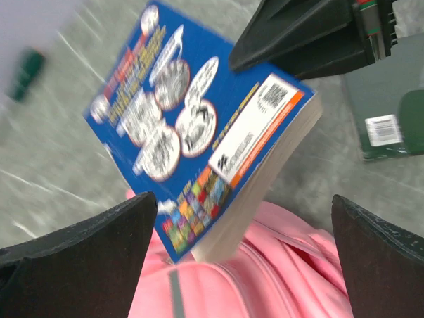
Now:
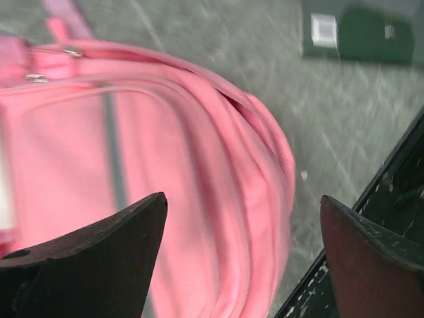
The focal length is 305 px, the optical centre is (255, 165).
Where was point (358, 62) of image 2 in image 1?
out of view
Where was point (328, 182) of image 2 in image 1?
out of view
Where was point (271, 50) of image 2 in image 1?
[330, 163]
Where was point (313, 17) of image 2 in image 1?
[367, 118]
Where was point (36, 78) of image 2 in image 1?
hidden
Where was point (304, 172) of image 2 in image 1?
hidden
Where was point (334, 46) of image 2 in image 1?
[398, 141]
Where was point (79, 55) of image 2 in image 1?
hidden
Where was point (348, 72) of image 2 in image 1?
out of view
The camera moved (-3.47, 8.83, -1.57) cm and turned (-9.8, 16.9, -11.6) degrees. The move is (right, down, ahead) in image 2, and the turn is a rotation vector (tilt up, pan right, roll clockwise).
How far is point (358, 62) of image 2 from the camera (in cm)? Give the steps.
Match in image 1: out of view, so can't triangulate
Estimated depth: about 40.0 cm
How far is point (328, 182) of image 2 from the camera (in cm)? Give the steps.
Match in image 1: out of view, so can't triangulate
Estimated depth: about 37.5 cm
